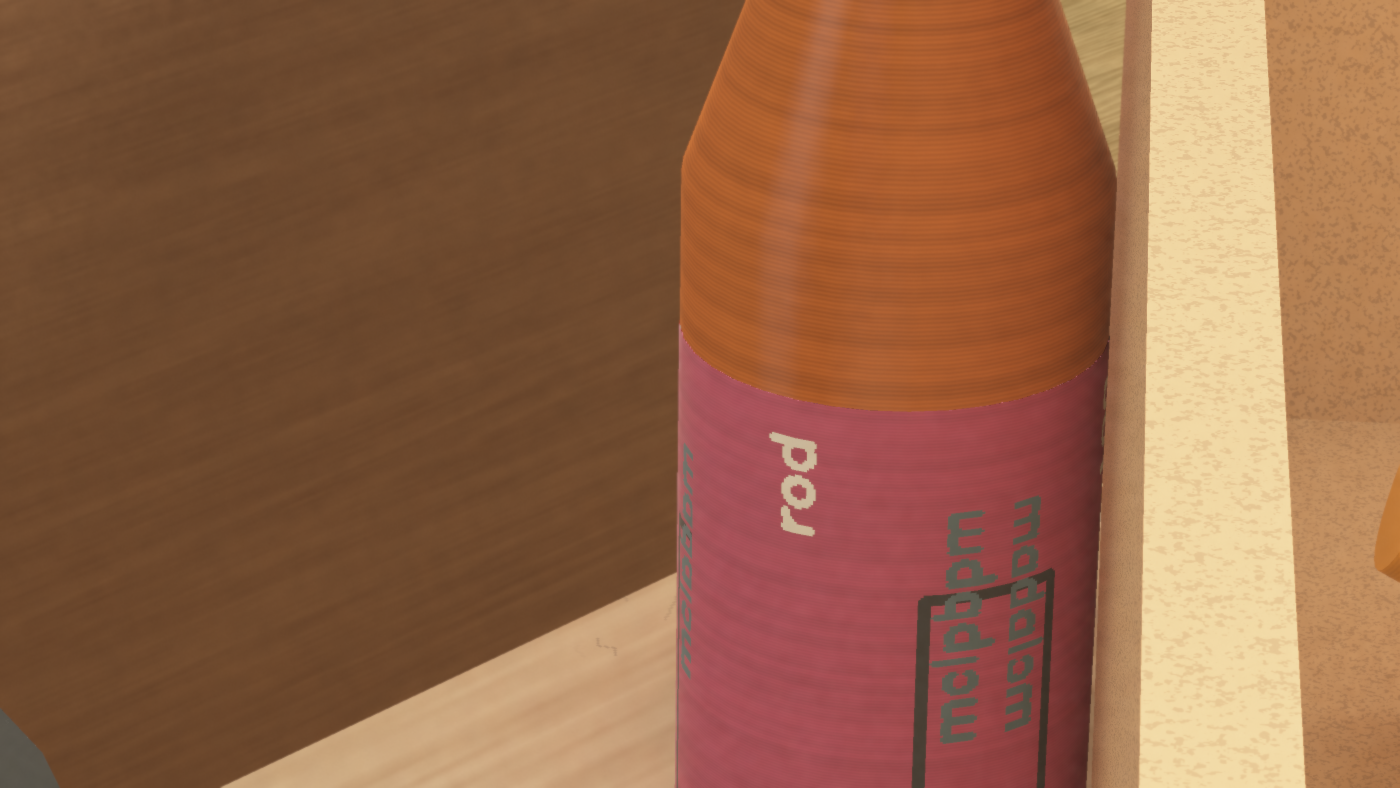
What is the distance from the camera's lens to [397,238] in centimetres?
117.9

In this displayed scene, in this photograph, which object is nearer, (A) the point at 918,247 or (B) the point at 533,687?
(A) the point at 918,247

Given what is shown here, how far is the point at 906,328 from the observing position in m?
0.60

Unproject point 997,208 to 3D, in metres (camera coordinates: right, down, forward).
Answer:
(0.039, -0.025, 0.596)

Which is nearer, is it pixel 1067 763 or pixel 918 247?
pixel 918 247

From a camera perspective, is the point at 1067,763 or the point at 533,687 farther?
the point at 533,687

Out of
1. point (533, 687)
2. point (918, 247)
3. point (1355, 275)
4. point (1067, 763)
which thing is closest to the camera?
point (918, 247)

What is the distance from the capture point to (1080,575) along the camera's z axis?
631 millimetres

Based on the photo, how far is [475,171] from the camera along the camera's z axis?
1194 mm

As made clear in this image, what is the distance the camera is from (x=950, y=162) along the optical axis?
1.948 feet

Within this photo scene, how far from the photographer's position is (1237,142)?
40.3 cm

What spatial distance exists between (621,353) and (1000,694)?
2.102 ft

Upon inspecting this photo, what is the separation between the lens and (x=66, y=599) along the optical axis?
44.35 inches

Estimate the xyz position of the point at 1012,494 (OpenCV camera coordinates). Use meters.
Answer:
(0.042, 0.014, 0.613)

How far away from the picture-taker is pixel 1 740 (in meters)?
0.49

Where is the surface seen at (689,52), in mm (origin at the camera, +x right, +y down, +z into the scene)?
(-3, -94, 1245)

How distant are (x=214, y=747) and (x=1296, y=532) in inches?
16.99

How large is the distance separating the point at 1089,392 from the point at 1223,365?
0.26m

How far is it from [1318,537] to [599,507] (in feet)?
1.54

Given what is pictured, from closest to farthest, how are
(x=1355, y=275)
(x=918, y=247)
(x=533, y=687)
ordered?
(x=918, y=247), (x=533, y=687), (x=1355, y=275)

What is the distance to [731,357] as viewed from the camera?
612 millimetres

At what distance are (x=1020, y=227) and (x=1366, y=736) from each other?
0.19 meters

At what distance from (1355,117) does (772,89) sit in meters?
0.27
